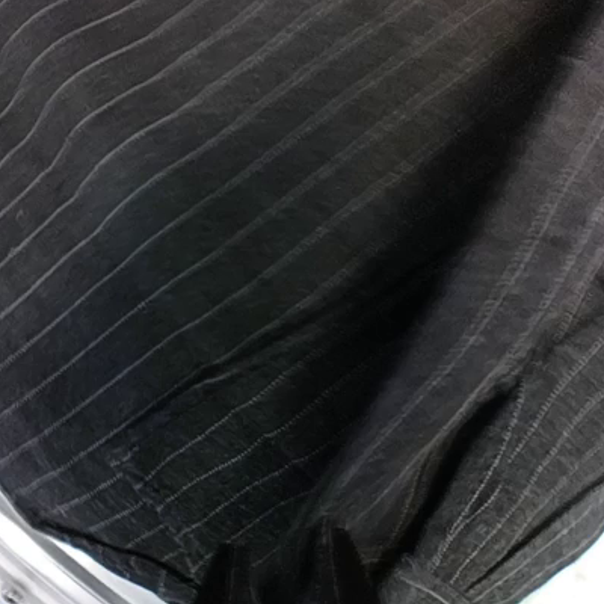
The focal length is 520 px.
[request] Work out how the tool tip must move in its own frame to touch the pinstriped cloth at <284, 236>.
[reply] right by 0.5cm, then up by 4.5cm, then forward by 6.2cm
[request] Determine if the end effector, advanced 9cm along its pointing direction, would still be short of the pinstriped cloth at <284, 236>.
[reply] no
